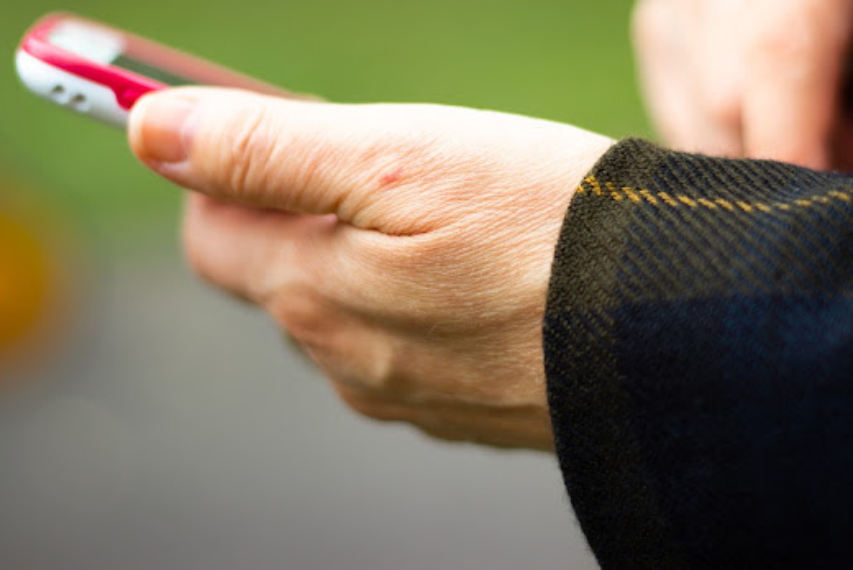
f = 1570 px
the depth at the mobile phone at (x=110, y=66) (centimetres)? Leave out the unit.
35.9
